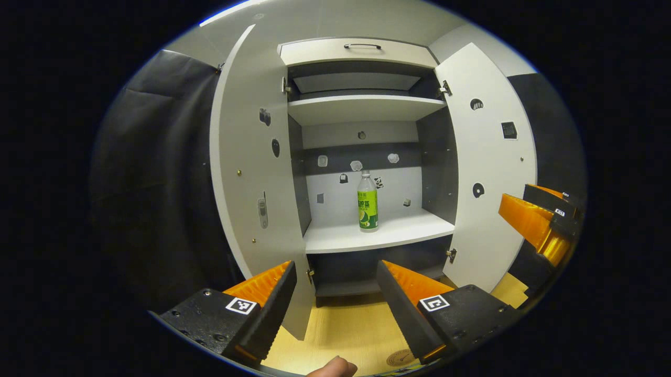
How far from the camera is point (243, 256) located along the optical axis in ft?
0.513

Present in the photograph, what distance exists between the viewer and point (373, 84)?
0.551 metres

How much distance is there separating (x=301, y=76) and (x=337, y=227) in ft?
2.044

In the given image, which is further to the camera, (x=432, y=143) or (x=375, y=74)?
(x=432, y=143)

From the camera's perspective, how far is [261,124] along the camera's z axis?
0.768 ft

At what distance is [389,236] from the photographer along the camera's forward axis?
1.494 ft

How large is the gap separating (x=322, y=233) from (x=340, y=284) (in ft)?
0.706

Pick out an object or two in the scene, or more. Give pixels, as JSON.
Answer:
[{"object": "drawer", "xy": [359, 52]}, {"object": "round coaster", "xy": [400, 357]}, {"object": "clear bottle", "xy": [368, 202]}]

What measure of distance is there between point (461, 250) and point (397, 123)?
603 millimetres

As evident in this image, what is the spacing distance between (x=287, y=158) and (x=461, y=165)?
18.10 inches

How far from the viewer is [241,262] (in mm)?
156

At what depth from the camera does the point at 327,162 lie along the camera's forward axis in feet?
2.174

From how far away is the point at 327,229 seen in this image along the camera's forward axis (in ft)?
1.864

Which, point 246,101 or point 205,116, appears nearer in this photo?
point 246,101

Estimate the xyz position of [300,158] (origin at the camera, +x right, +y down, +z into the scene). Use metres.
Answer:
(-0.124, -0.132, 0.588)

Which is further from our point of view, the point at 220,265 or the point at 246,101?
the point at 220,265

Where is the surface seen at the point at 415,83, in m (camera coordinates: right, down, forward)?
(0.332, -0.503, 0.495)

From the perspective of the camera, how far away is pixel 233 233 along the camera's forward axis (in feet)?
0.489
